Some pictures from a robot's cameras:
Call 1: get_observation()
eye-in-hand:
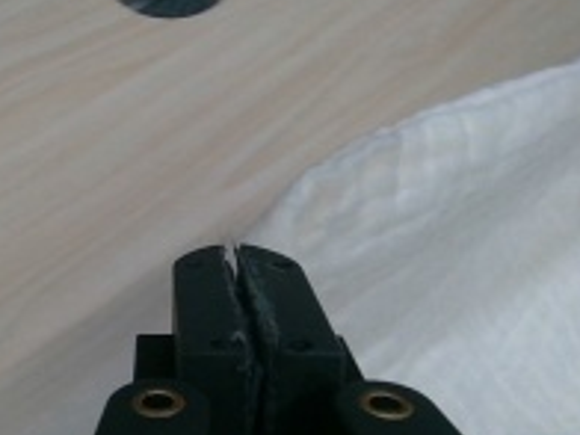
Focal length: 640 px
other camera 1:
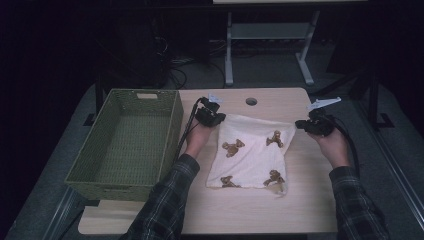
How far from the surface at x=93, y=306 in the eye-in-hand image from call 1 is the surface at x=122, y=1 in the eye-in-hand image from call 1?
0.148 m
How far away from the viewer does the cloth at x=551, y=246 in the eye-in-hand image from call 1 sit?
0.214 m
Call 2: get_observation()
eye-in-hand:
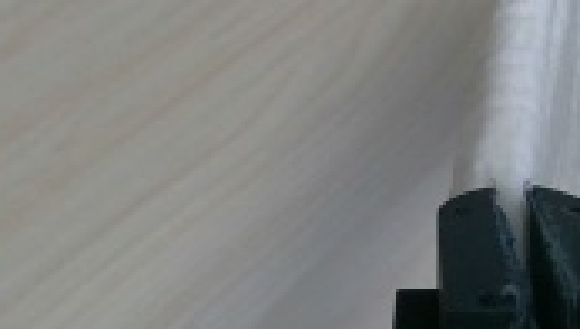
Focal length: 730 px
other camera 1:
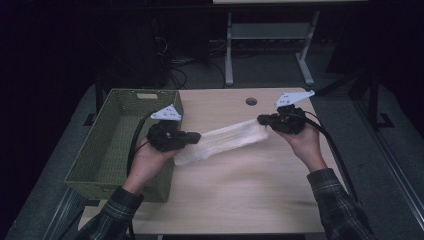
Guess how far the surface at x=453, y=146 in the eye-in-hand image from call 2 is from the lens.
0.354 m
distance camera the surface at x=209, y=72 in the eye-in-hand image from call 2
0.391 m
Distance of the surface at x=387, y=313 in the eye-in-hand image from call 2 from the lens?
0.299 m
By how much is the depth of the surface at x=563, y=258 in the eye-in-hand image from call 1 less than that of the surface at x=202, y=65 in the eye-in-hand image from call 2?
0.181 m
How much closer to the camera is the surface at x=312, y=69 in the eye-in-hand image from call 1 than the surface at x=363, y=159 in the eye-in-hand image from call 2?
0.097 m
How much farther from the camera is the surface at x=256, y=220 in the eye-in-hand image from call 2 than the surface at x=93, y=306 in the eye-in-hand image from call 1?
0.152 m
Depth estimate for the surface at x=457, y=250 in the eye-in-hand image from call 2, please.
0.090 m
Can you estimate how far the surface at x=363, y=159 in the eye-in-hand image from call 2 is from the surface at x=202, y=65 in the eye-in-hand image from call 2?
0.101 m
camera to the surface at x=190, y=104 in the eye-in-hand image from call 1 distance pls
0.233 m
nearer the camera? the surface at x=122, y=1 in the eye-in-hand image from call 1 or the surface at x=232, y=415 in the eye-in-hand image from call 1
the surface at x=232, y=415 in the eye-in-hand image from call 1
